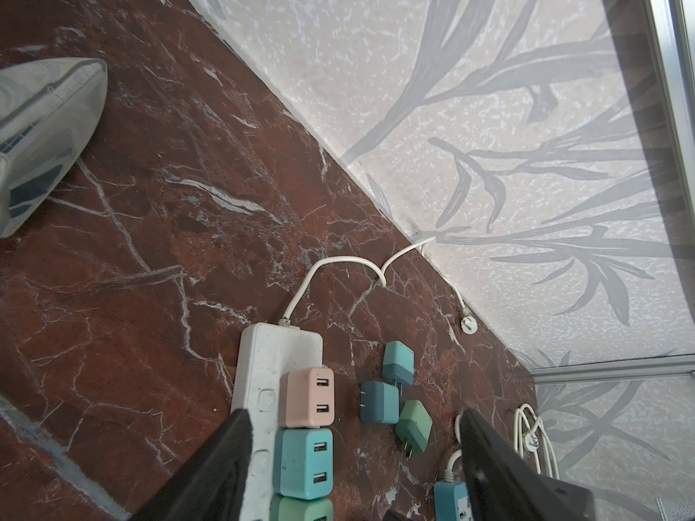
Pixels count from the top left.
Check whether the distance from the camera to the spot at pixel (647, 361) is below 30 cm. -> no
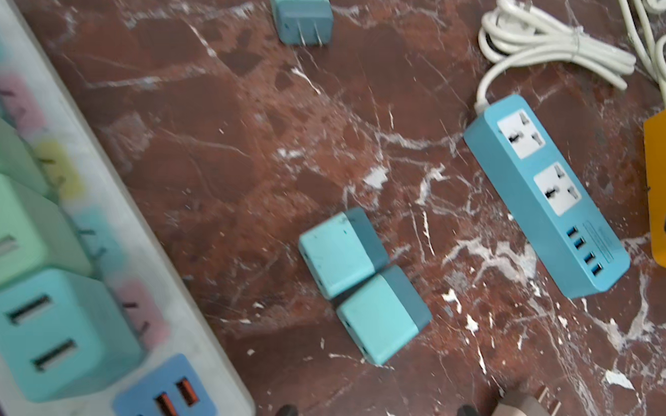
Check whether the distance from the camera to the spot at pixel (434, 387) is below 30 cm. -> yes
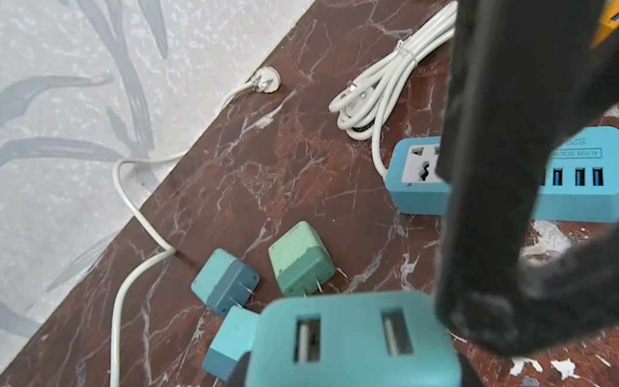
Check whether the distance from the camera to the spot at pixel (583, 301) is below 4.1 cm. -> no
